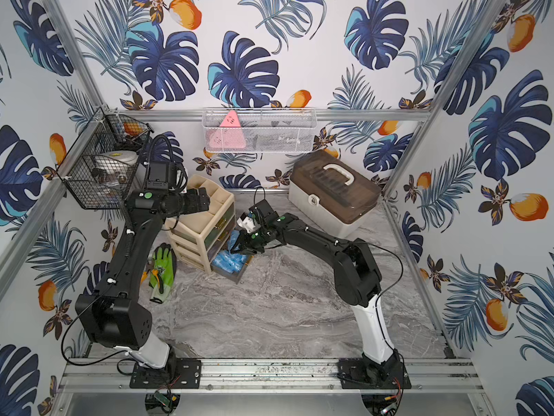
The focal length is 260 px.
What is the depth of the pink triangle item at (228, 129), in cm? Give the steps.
Edges: (228, 110), (228, 148)
Real size ≈ 12.9 cm
Size in the image = 148 - 110 = 38 px
Distance from the camera = focal length × real size / size in the image = 260 × 12.9 / 38 = 88.3 cm
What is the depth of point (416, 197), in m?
1.058
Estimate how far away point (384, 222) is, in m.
1.130
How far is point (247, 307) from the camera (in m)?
0.892
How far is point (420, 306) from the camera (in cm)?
89.3
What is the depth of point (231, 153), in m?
1.130
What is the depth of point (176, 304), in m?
0.898
